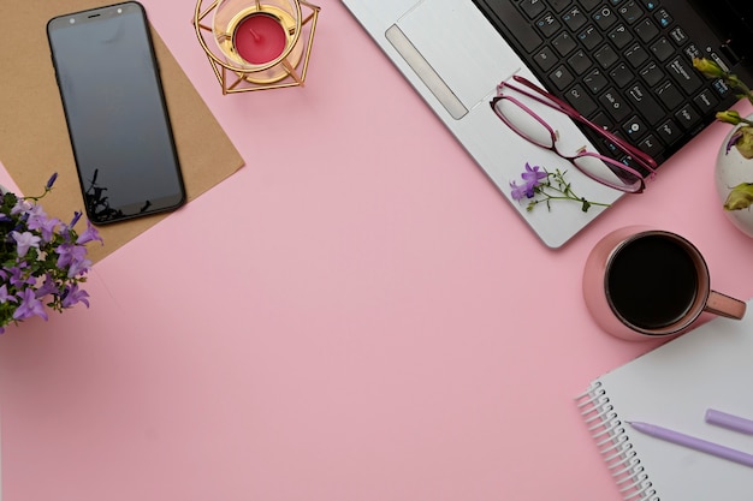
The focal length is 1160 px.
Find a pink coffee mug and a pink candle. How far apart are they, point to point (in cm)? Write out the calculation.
Pink coffee mug: at (650, 285), depth: about 83.8 cm
Pink candle: at (260, 39), depth: about 87.5 cm
Difference in the image plane: about 34.1 cm
Depth difference = 87.5 - 83.8 = 3.7 cm
Straight-line distance = sqrt(difference in the image plane^2 + depth difference^2) = sqrt(34.1^2 + 3.7^2) = 34.3 cm
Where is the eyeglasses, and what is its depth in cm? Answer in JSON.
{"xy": [551, 137], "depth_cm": 86.7}
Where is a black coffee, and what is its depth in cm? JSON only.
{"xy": [652, 281], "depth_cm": 83.8}
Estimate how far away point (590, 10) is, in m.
0.86
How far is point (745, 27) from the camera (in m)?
0.84
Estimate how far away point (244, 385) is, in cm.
89.1
